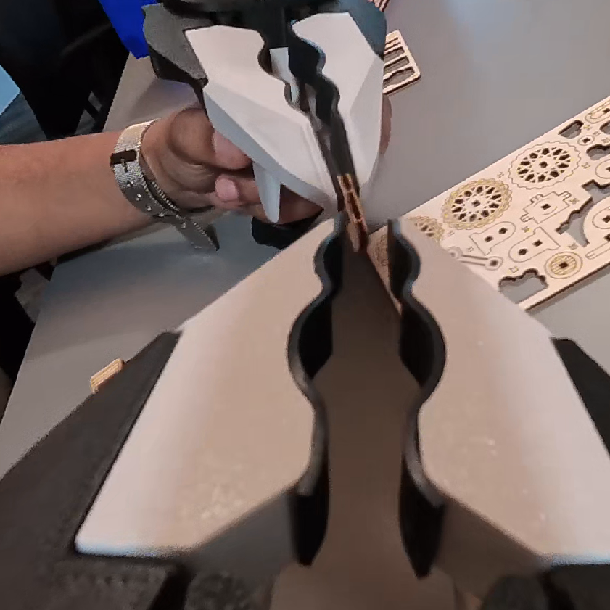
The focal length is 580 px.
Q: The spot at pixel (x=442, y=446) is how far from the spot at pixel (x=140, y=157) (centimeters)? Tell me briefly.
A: Straight line: 30.4 cm.
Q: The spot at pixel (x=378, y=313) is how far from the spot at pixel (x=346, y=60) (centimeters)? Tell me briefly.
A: Straight line: 11.0 cm.
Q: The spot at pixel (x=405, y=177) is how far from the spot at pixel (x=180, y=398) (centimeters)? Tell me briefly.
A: Straight line: 25.2 cm.
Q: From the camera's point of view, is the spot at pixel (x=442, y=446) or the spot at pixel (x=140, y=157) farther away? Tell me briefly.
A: The spot at pixel (x=140, y=157) lies farther out.
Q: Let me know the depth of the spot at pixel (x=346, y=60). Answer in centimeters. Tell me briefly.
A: Roughly 19.3 cm from the viewpoint.
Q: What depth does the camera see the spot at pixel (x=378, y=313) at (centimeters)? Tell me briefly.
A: That's 25.8 cm.
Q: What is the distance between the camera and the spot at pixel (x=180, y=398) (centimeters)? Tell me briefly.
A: Depth: 8.6 cm.
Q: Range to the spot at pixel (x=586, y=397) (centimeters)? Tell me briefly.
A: Roughly 8.0 cm from the viewpoint.
